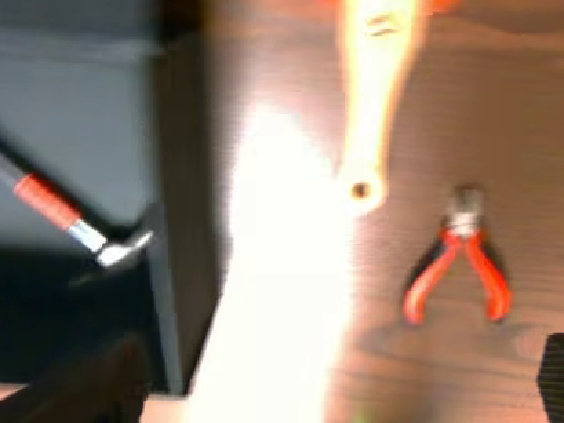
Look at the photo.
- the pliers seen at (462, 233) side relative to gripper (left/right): right
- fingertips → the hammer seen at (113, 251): 0.237 metres
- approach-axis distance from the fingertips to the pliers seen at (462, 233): 0.172 metres
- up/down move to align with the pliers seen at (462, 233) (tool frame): down by 0.058 metres
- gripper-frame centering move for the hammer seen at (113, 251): left by 0.145 metres / down by 0.072 metres
